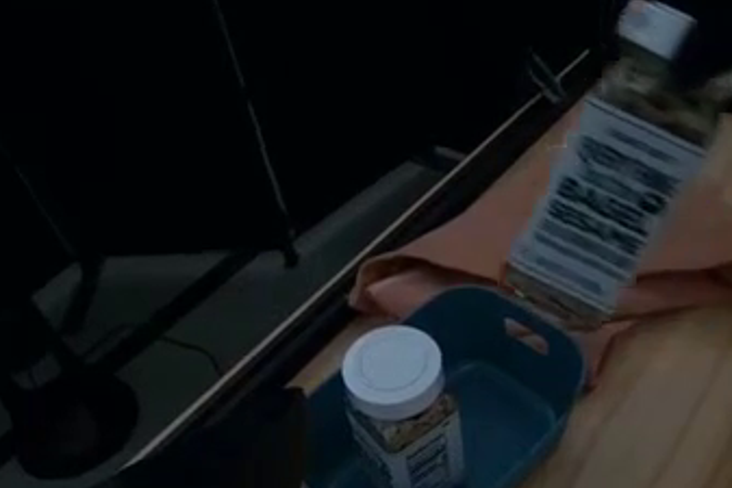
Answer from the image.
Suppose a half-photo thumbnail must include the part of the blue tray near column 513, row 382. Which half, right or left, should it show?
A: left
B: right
B
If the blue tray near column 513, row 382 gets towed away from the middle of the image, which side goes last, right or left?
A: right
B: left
B
